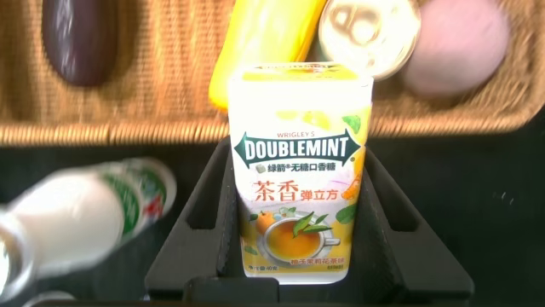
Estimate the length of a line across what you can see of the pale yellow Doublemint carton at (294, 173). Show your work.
Physical span ≈ 3.9 cm
Endpoints: (235, 173), (361, 173)
Apparent span = 361 - 235 = 126 px
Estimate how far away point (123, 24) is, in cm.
22.2
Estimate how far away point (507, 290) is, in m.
0.239
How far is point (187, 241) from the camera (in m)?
0.072
